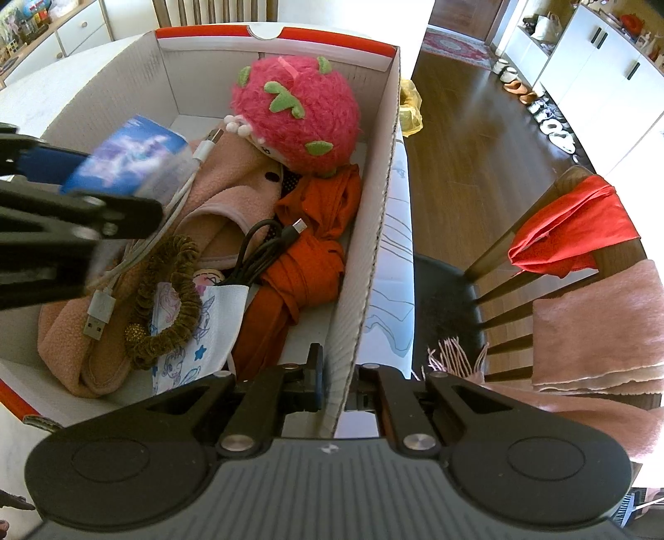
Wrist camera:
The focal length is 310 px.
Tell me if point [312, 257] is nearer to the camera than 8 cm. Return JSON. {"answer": false}
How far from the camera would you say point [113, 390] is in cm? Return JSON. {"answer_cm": 15.5}
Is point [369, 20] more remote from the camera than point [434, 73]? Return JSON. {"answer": false}
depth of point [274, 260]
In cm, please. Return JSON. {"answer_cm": 17.9}
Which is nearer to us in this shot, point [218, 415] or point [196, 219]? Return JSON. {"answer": "point [218, 415]"}
